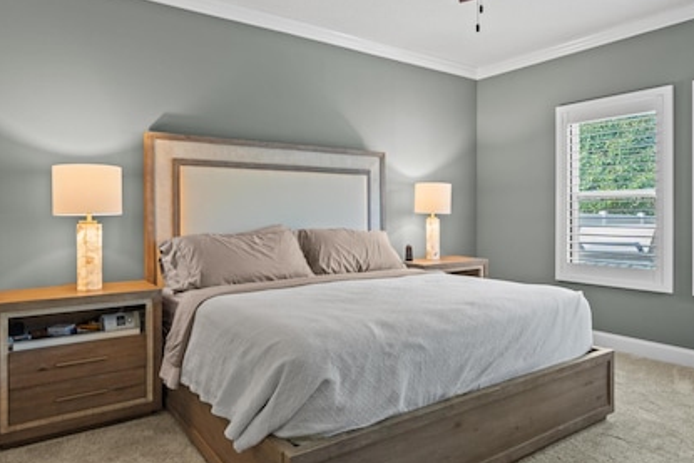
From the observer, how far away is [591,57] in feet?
14.2

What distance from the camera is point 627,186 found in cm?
414

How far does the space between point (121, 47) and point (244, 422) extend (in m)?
2.72

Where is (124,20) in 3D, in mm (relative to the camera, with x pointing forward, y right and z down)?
(3414, -1477, -1407)

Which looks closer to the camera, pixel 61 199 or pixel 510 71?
pixel 61 199

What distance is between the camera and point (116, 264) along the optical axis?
339cm

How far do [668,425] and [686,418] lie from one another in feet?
0.60

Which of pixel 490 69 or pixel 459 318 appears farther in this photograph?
pixel 490 69

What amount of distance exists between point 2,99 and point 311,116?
2.12m

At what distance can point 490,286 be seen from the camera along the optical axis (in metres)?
2.92

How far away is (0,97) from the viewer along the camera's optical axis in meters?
3.04

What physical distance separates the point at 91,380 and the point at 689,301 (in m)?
4.11

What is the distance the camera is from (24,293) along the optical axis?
9.27 feet

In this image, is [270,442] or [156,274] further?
[156,274]

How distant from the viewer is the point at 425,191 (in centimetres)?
460

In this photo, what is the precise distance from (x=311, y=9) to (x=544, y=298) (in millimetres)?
2713

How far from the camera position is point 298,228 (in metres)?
4.03

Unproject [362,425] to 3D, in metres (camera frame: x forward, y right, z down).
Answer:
(1.82, 0.06, 0.70)

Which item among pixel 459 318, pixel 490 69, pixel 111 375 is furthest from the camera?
pixel 490 69

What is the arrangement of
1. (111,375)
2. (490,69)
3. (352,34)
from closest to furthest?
(111,375)
(352,34)
(490,69)

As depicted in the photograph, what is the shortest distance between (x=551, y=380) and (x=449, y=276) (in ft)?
3.64

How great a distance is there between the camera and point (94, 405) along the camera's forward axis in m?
2.78

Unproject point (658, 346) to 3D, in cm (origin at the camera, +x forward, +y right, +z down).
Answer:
(389, 249, 92)
